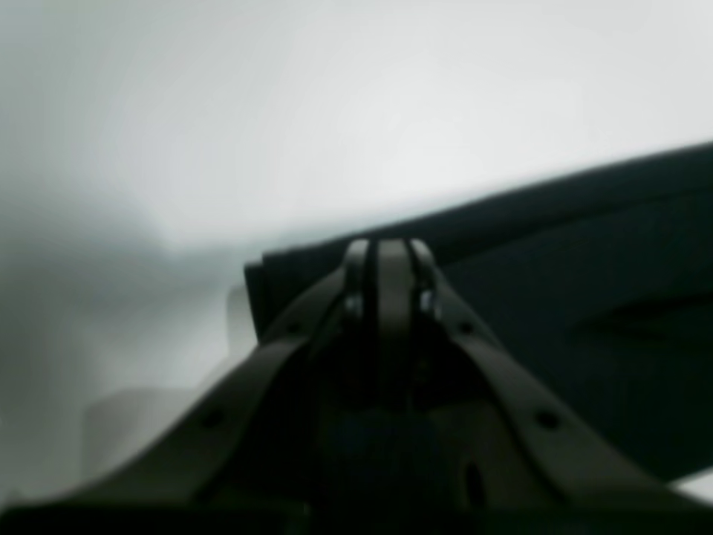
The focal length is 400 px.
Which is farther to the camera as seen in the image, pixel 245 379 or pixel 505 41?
pixel 505 41

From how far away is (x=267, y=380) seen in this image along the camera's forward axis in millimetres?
72

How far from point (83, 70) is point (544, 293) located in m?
0.236

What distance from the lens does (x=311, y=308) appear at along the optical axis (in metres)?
0.095

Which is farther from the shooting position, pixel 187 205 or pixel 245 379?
pixel 187 205

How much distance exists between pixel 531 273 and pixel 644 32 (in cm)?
14.4

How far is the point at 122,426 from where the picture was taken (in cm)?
19.8

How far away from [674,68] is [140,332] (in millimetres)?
308

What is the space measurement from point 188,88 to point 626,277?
0.770 ft

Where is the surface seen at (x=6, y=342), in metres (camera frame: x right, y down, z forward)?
(-0.158, 0.034, 0.191)

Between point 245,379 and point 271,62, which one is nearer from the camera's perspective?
point 245,379

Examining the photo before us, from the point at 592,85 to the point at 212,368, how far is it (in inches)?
9.54

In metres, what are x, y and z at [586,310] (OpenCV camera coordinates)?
(0.119, 0.022, 0.200)

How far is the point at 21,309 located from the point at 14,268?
0.019 metres

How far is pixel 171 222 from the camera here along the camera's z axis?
197 millimetres

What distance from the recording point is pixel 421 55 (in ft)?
0.650

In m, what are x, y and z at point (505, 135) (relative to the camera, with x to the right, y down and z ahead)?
(0.077, -0.068, 0.204)

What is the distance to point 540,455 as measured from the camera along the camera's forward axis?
0.054m

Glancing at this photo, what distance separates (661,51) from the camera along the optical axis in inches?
8.12

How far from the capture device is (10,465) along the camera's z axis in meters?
0.195

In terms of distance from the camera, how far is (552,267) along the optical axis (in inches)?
7.73
